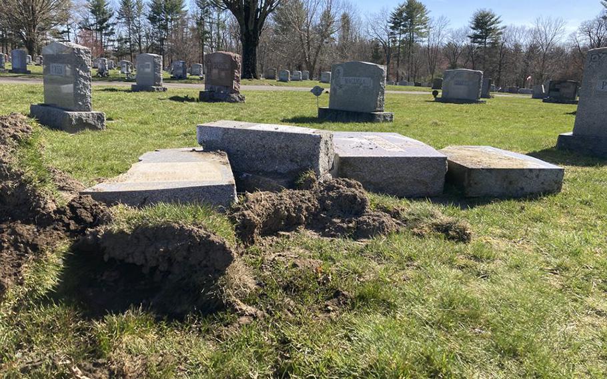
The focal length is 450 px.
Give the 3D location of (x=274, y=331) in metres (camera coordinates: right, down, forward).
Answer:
(-0.15, 0.72, 2.27)

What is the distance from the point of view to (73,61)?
7.93 m

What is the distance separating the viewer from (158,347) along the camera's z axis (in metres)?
2.12

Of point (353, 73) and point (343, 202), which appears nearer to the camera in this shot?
point (343, 202)

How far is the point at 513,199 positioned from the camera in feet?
15.8

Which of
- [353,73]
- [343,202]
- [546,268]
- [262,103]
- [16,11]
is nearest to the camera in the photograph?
[546,268]

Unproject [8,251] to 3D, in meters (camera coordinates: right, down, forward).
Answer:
(-1.63, 0.34, 2.46)

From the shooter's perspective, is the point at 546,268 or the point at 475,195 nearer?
the point at 546,268

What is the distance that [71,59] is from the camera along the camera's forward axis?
26.1 ft

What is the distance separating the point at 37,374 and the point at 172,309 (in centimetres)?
67

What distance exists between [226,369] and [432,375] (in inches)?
35.8

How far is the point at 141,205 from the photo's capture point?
3098 mm

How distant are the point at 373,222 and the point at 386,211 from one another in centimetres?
38

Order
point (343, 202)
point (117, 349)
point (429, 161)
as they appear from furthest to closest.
point (429, 161) → point (343, 202) → point (117, 349)

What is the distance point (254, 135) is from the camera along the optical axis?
4328 millimetres

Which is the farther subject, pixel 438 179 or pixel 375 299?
pixel 438 179

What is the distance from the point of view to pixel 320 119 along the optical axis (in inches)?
444

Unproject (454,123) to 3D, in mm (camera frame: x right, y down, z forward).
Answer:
(4075, -1772, 12047)

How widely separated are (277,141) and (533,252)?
93.7 inches

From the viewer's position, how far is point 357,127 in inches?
391

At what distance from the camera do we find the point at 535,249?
3.53 meters

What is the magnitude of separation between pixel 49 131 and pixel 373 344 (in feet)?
23.0

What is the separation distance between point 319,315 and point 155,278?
0.96m
